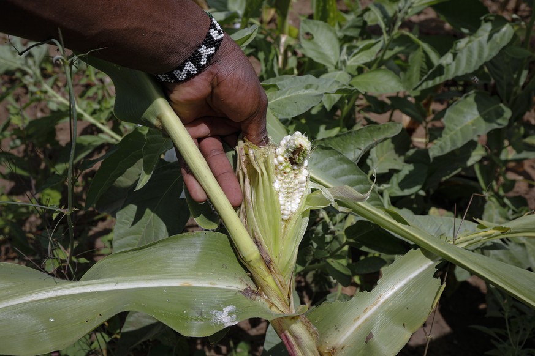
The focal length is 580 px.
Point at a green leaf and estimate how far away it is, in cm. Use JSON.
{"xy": [470, 52], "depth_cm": 79.7}
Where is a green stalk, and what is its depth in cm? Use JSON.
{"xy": [221, 204], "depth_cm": 57.4}
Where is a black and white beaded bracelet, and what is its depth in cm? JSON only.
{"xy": [197, 56], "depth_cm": 58.3}
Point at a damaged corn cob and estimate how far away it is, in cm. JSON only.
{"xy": [276, 200], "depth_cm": 58.6}
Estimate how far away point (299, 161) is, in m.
0.578
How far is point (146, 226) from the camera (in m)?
0.663
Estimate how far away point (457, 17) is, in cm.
88.2
